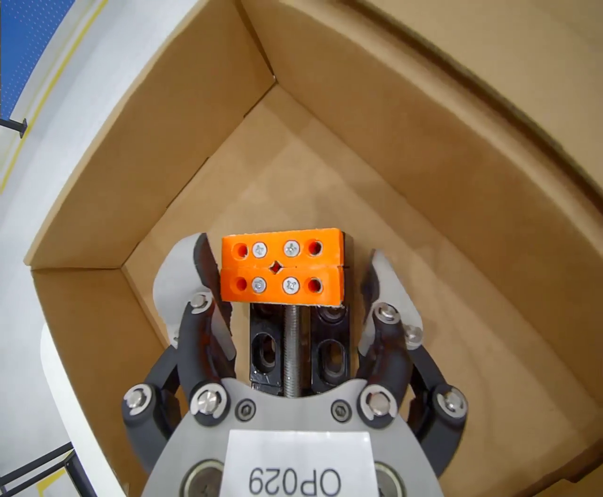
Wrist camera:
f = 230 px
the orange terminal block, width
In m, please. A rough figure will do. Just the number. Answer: 0.03
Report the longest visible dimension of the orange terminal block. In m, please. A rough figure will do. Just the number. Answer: 0.06
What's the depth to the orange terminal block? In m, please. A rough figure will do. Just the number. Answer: 0.10
